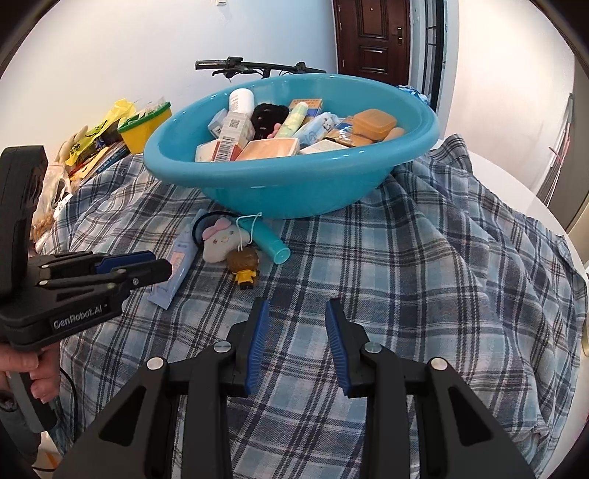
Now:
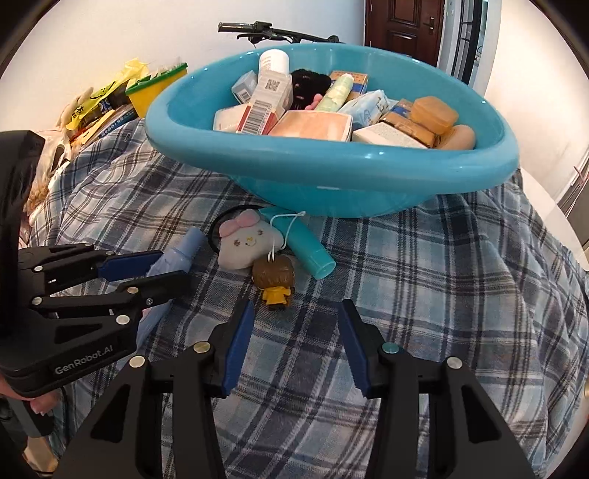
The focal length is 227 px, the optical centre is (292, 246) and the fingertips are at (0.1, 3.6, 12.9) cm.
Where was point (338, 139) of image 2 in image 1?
[284, 155]
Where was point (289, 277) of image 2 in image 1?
[253, 261]
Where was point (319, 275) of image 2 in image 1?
[277, 259]
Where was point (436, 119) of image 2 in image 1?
[371, 128]
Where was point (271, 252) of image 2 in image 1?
[240, 245]
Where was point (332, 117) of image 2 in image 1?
[282, 141]
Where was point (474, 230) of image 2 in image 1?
[411, 211]
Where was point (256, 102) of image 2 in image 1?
[223, 138]
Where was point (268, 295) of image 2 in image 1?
[239, 277]
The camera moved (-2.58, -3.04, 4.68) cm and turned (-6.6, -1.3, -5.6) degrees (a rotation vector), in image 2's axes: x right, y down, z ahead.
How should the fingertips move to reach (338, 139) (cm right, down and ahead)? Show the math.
In image 1: (284, 155)
Lens distortion: too large to triangulate
Depth by eye ≈ 14.1 cm
Right of the camera ≈ 3.1 cm
Down from the camera ≈ -7.3 cm
Offset = (right, down, depth) - fingertips = (3.1, -7.3, 14.1) - (0.1, 3.6, 12.9) = (3.0, -10.9, 1.2) cm
Between the fingers? no
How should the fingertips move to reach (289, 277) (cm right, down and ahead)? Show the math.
In image 1: (253, 261)
Lens distortion: small
With the camera's turn undone = (253, 261) rotated by (6.6, 1.3, 5.6) degrees = (258, 231)
Disparity in y = 231 - 277 = -46 px
Pixels from centre = 231 - 246 = -15 px
Depth = (focal length × move down - pixels from centre × move ahead) / disparity = (227 × (-3.04) - (-15) × 4.68) / (-46) = (-690.08 - (-70.2)) / (-46) = -619.88 / (-46) = 13.5 cm
Right of the camera = (x - centre x) × depth / focal length = (289 - 292) × 13.5 / 227 = -0.2 cm
Down from the camera = (y - centre y) × depth / focal length = (277 - 246) × 13.5 / 227 = 1.8 cm
Offset = (right, down, depth) - fingertips = (-0.2, 1.8, 13.5) - (0.1, 3.6, 12.9) = (-0.3, -1.8, 0.6) cm
Between the fingers? maybe
